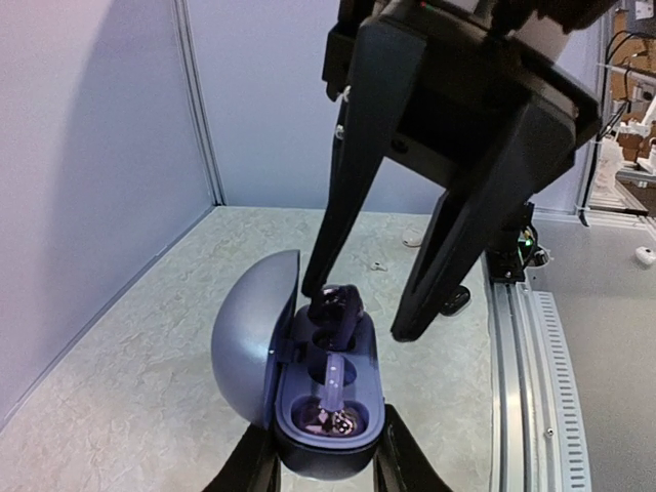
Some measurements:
What is the distance between the camera and the point at (366, 100)? Answer: Around 3.4 inches
the point at (599, 160) vs the point at (488, 375), which is further away Answer: The point at (599, 160)
Please determine whether the point at (547, 26) is closer to the camera than the point at (252, 240). (yes/no) Answer: Yes
dist the point at (252, 240) to the point at (133, 60)? Answer: Around 20.4 inches
i need the depth for the point at (241, 301) Answer: Around 3.4 inches
For this image, determine the depth of the point at (133, 60). Answer: Around 25.7 inches
